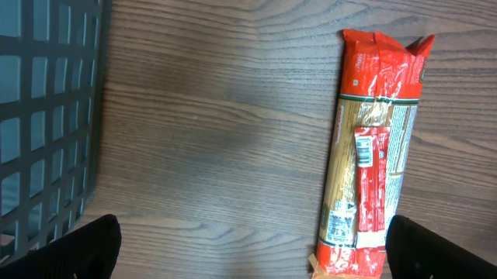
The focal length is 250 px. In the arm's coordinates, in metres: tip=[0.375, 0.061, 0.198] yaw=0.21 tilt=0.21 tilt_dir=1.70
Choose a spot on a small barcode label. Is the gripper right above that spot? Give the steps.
Small barcode label: at (363, 140)
Going straight down, the gripper lands at: (246, 126)
Error right in the picture ≈ 0.118 m
Error up in the picture ≈ -0.006 m
Picture right, in the arm's axes = (cos(yaw), sin(yaw)) = (cos(0.21), sin(0.21)) = (0.978, 0.208)
Picture up, in the arm's axes = (-sin(yaw), cos(yaw)) = (-0.208, 0.978)
Move = error right × picture right + error up × picture up = 0.118 × (0.978, 0.208) + (-0.006) × (-0.208, 0.978) = (0.117, 0.019) m
New position = tip + move = (0.375, 0.061) + (0.117, 0.019) = (0.492, 0.080) m
Distance to move = √(0.117² + 0.019²) = 0.119 m
Lined up (within 0.02 m)? 0.119 ≥ 0.02, so no
